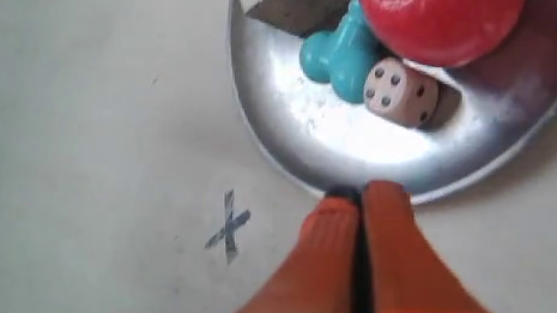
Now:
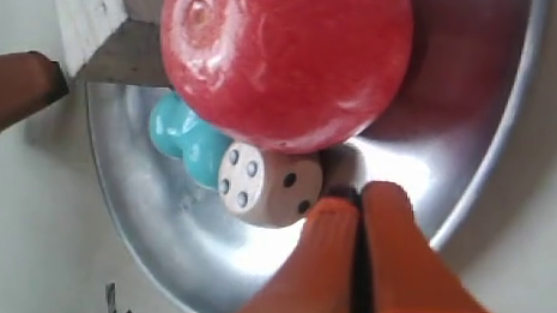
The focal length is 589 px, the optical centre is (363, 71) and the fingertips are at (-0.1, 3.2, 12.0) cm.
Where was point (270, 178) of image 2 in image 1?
[410, 85]
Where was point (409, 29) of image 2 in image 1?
out of view
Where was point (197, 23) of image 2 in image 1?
out of view
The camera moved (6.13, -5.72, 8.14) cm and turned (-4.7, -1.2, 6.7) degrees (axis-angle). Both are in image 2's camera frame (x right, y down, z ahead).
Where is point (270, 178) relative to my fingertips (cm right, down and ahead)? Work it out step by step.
In image 1: (410, 85)
Lens distortion: small
Corrected for the turn = (410, 85) rotated by (4.7, 1.2, -6.7) degrees = (421, 30)
Disparity in x = 421 − 270 = 151 px
Pixels from centre = 421 − 363 = 58 px
Depth = (focal length × move right − pixels from centre × move ahead) / disparity = (589 × 6.13 − 58 × 8.14) / 151 = (3610.57 − 472.12) / 151 = 3138.45 / 151 = 20.8 cm
Right of the camera = (x − centre x) × depth / focal length = (270 − 363) × 20.8 / 589 = -3.3 cm
Down from the camera = (y − centre y) × depth / focal length = (178 − 71) × 20.8 / 589 = 3.8 cm
From the fingertips = (right, down, depth) − fingertips = (-3.3, 3.8, 20.8) − (-0.1, 3.2, 12.0) = (-3.2, 0.6, 8.8) cm
Between the fingers? no
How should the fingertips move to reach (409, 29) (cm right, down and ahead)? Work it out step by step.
In image 1: out of view, so can't triangulate
Estimated depth ≈ 19.1 cm
Right of the camera = (x − centre x) × depth / focal length = (409 − 363) × 19.1 / 589 = 1.5 cm
Down from the camera = (y − centre y) × depth / focal length = (29 − 71) × 19.1 / 589 = -1.4 cm
From the fingertips = (right, down, depth) − fingertips = (1.5, -1.4, 19.1) − (-0.1, 3.2, 12.0) = (1.6, -4.6, 7.1) cm
Between the fingers? no
